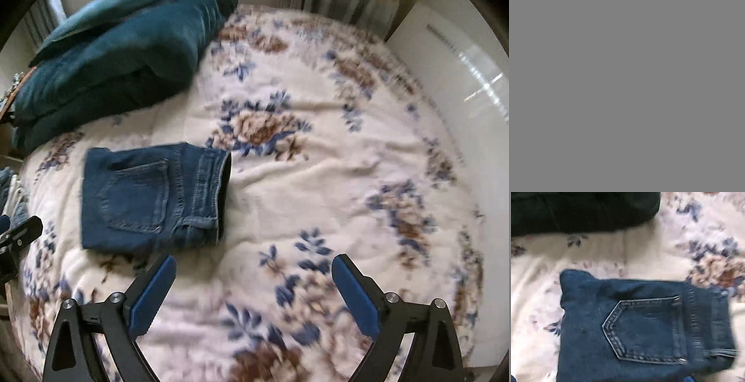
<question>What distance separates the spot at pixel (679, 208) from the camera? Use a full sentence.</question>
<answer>Along the camera's viewing axis, the spot at pixel (679, 208) is 53.8 centimeters out.</answer>
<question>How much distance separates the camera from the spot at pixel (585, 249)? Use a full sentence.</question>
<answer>The camera sees the spot at pixel (585, 249) at a depth of 43.3 centimeters.</answer>
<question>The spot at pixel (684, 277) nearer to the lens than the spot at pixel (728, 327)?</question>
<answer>No</answer>
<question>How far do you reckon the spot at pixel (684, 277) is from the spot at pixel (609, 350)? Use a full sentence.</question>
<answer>Going straight from the spot at pixel (684, 277) to the spot at pixel (609, 350) covers 22.8 centimeters.</answer>
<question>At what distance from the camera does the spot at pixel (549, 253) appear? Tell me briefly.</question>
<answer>The depth of the spot at pixel (549, 253) is 41.9 centimeters.</answer>
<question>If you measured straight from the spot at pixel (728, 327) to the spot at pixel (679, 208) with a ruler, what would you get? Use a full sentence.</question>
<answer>The spot at pixel (728, 327) and the spot at pixel (679, 208) sit about 36.5 centimeters from each other.</answer>
